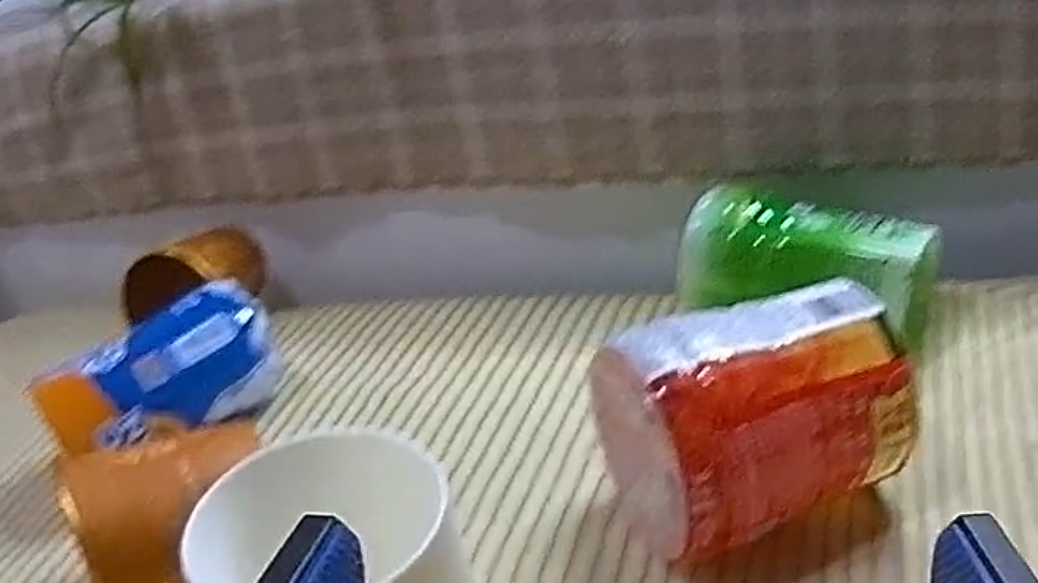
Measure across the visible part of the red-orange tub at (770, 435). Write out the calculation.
Actual span ~ 7.7 cm
Edge pixels: (723, 307), (794, 522)
Span in the image = sqrt((794 - 723)**2 + (522 - 307)**2) = 226 px
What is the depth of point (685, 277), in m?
0.429
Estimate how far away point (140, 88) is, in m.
0.486
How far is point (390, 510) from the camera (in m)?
0.240
